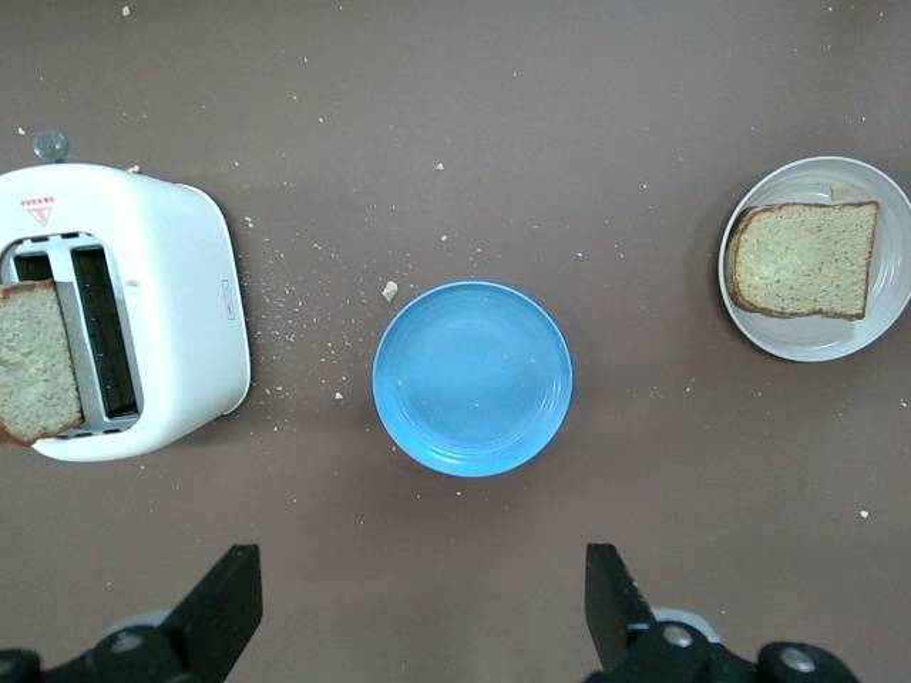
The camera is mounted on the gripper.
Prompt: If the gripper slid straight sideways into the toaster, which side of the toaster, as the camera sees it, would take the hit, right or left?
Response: right

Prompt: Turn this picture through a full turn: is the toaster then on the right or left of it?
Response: left

